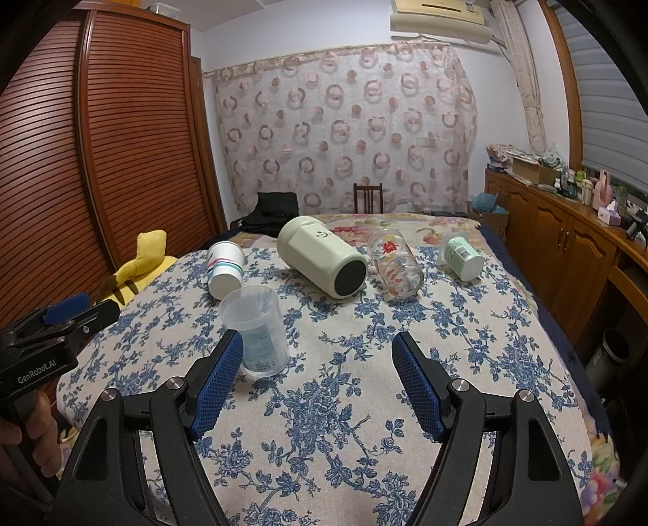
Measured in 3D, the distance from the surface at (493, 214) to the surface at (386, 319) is 5.7 ft.
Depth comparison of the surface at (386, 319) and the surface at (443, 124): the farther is the surface at (443, 124).
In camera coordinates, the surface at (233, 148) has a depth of 6.7 ft.
